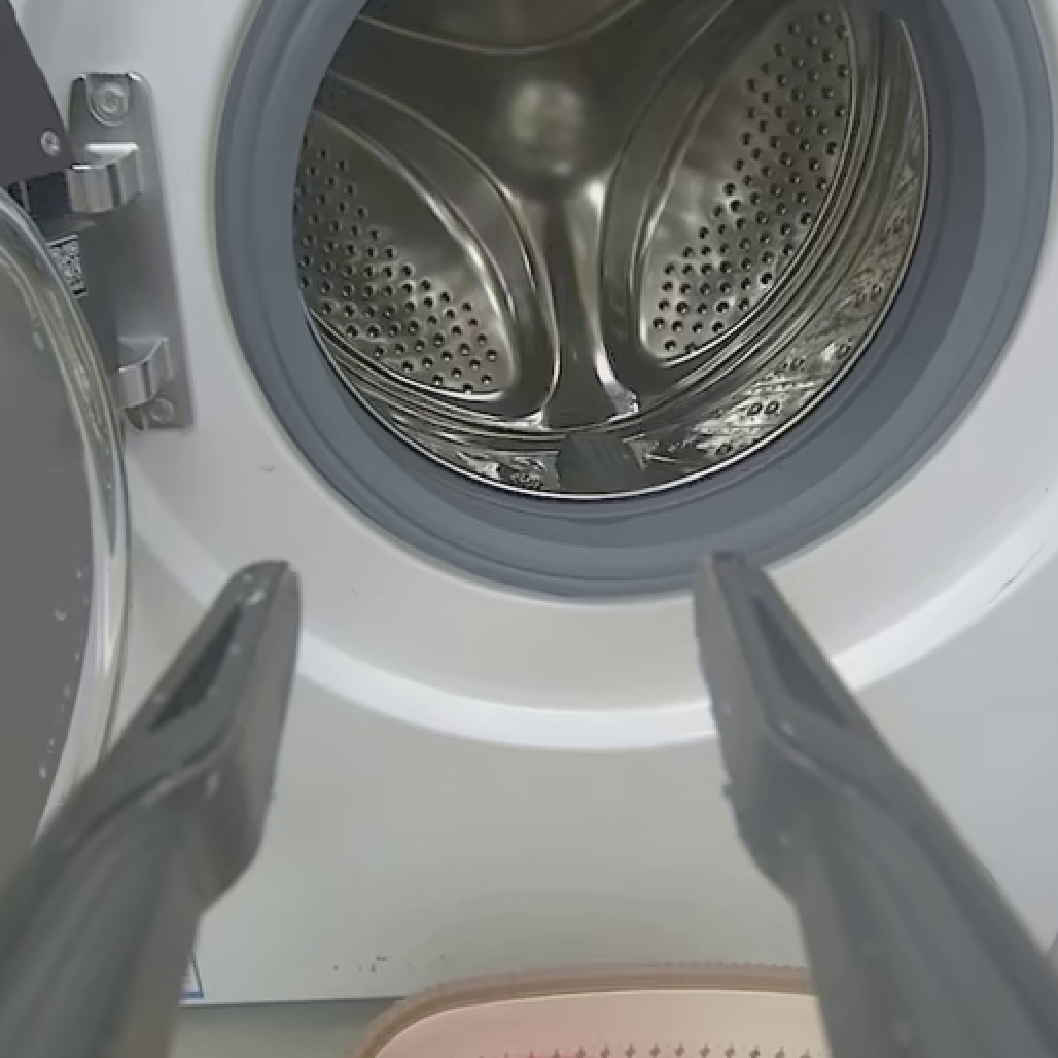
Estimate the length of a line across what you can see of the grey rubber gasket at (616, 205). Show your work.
Physical size: about 33.8 cm
Endpoints: (217, 205), (1046, 205)
Size in pixels = 1046 - 217 = 829 px
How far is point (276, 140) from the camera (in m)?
0.39
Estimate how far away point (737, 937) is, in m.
0.60
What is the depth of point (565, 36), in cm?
71.2
